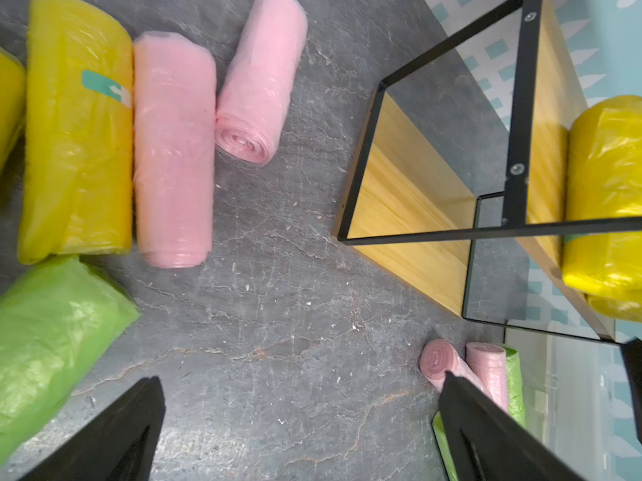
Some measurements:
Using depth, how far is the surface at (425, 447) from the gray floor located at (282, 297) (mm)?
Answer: 314 millimetres
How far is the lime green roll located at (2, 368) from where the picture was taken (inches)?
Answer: 4.7 inches
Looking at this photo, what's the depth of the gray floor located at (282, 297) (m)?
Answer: 0.274 metres
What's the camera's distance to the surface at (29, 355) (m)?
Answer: 0.125 metres
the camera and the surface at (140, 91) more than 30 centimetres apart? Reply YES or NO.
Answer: NO
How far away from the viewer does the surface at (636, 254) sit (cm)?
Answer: 19.4 centimetres
